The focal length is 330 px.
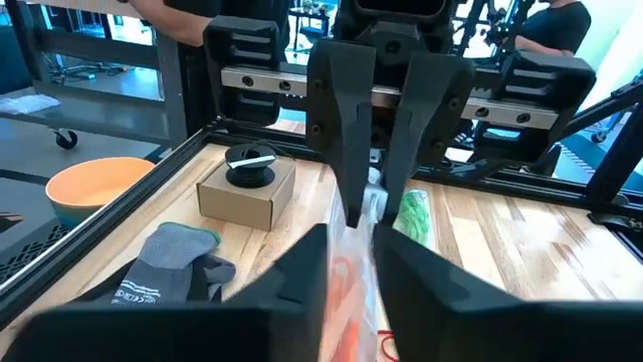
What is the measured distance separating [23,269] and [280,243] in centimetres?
26.4

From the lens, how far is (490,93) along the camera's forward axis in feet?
0.54

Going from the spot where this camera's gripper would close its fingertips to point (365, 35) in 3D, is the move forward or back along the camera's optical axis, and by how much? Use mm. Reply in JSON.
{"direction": "forward", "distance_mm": 47}

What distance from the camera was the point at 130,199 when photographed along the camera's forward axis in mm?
437

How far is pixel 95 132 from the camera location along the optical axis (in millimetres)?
1694

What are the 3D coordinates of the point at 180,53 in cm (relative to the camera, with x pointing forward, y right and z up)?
(109.6, -48.6, 44.1)

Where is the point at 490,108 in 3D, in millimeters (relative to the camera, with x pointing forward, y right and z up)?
(160, 83, 37)

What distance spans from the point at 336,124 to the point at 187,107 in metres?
1.21

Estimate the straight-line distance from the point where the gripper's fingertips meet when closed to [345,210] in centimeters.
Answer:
1.1

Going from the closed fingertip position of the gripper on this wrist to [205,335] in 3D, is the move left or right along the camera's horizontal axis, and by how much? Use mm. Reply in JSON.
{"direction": "left", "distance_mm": 23}

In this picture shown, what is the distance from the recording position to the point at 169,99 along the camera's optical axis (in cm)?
119.7

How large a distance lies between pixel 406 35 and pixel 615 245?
574mm

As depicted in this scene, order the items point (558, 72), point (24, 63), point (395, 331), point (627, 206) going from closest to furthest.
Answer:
point (395, 331) → point (558, 72) → point (627, 206) → point (24, 63)

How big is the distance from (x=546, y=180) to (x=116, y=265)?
2.346ft

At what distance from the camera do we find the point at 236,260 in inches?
15.34

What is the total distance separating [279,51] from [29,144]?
2.75 metres

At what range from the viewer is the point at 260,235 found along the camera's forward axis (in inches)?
16.99

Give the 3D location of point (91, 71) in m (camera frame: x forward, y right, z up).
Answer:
(3.444, -2.480, 1.197)

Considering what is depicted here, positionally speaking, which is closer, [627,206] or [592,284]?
[592,284]

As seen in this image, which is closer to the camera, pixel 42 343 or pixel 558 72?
pixel 42 343

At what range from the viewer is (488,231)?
497mm

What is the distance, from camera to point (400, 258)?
0.256ft

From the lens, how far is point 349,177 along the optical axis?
0.375 feet

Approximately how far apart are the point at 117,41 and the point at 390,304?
206.4 centimetres

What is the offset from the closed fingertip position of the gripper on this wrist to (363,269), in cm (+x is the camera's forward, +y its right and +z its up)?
(0.3, 0.3, -1.1)

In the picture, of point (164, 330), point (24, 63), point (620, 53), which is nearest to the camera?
point (164, 330)

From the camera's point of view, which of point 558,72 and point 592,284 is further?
point 592,284
